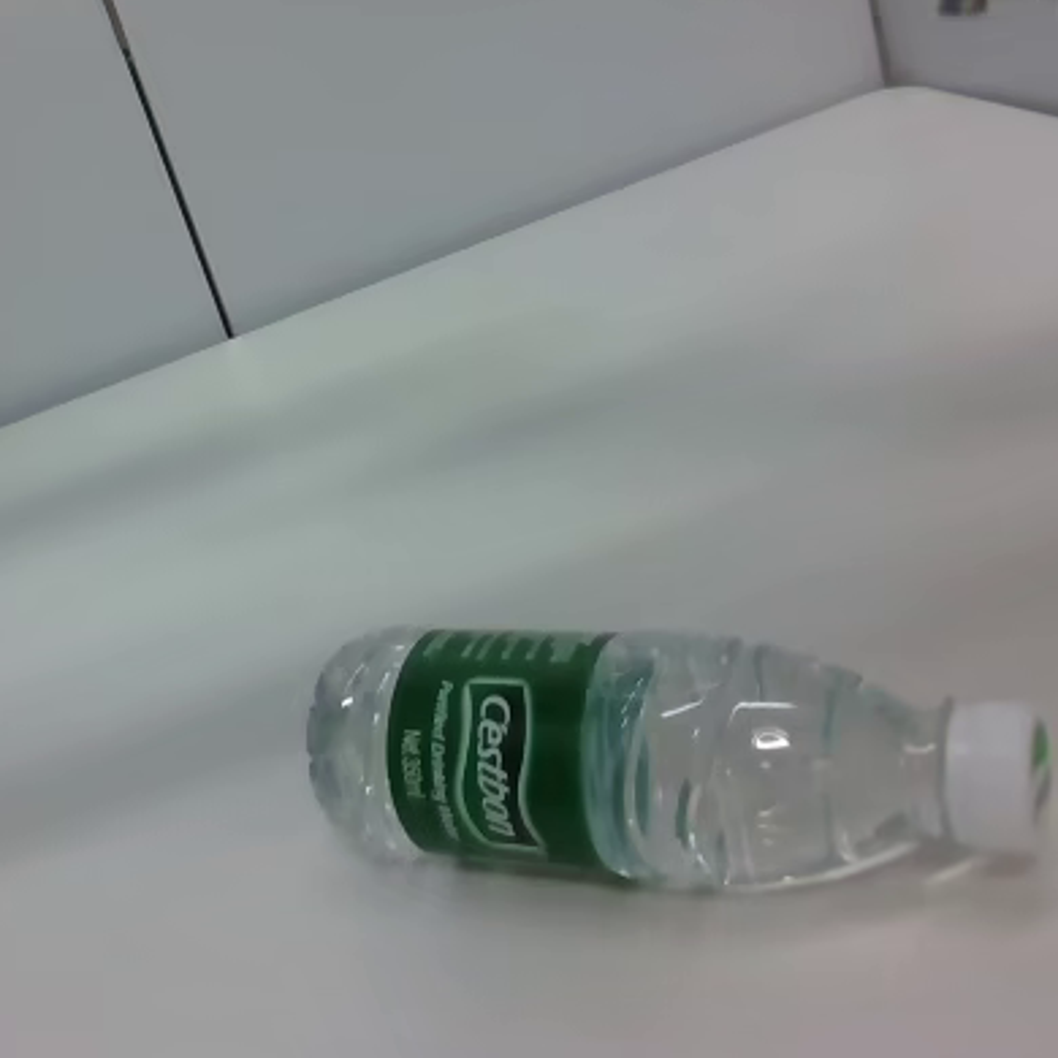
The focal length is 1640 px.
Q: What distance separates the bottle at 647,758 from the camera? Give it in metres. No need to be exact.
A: Roughly 0.39 metres
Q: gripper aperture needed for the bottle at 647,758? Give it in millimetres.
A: Roughly 60 millimetres
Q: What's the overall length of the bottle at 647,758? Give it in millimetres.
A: Roughly 177 millimetres
